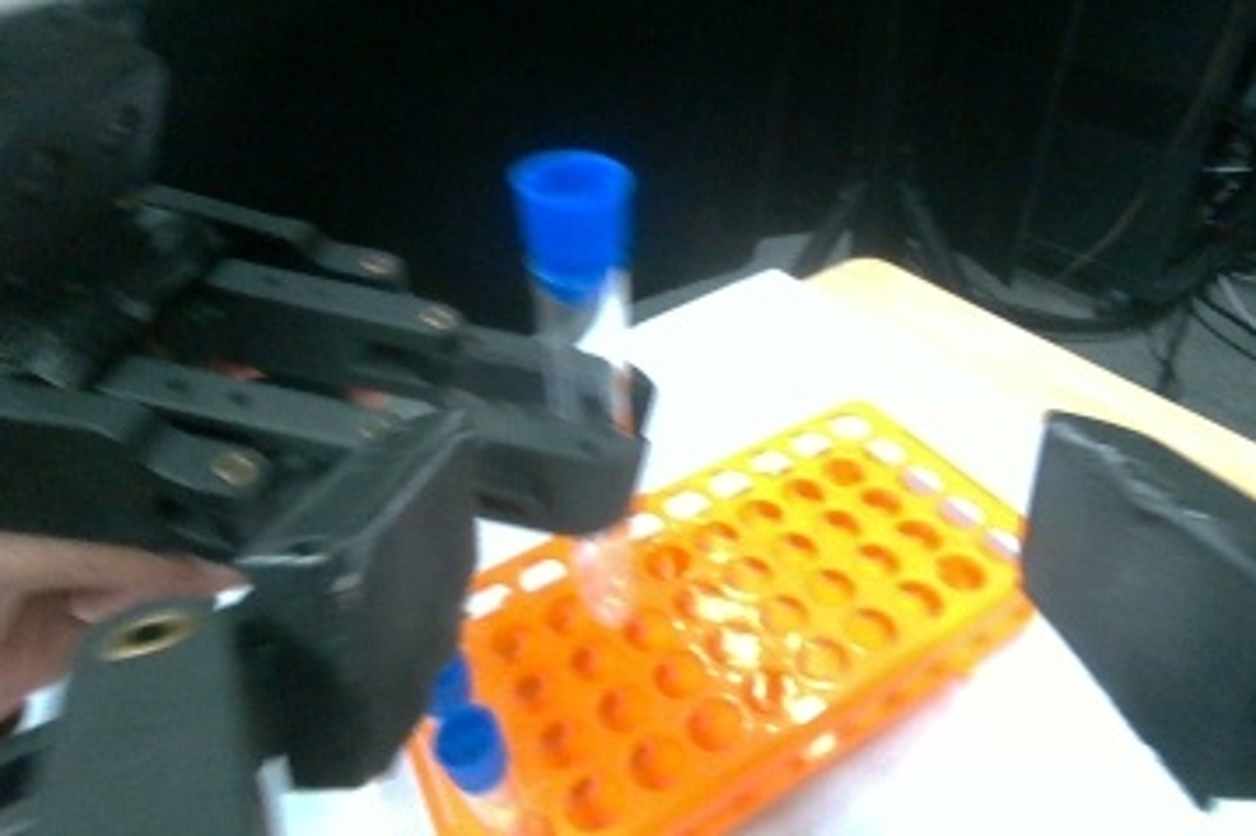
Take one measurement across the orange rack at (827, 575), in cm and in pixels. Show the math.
Real size ≈ 12.6 cm
Edges: (687, 480), (822, 769)
Apparent size = √((822 - 687)² + (769 - 480)²) = 319 px
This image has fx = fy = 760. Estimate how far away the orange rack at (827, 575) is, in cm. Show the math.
Distance from the camera = focal length · real size / apparent size = 760 · 12.6 / 319 = 30.0 cm
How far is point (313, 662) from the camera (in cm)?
6.7
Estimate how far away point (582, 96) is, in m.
1.143
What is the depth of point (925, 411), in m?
0.436
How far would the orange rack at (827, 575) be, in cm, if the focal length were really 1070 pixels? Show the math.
Distance from the camera = focal length · real size / apparent size = 1070 · 12.6 / 319 = 42.3 cm
